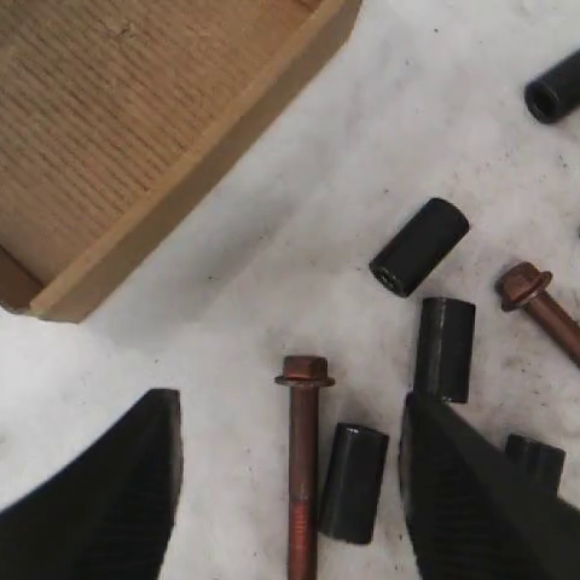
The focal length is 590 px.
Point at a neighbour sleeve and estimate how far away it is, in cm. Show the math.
Pixel: (352, 482)
Endpoints: (342, 541), (363, 427)
Size in the image = √((363 - 342)² + (541 - 427)²) = 116 px
Actual size ≈ 3.5 cm
Depth = focal length × actual size / size in the image = 590 × 3.5 / 116 = 17.8 cm
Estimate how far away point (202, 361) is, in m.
0.21
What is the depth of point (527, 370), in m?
0.21
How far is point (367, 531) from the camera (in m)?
0.19
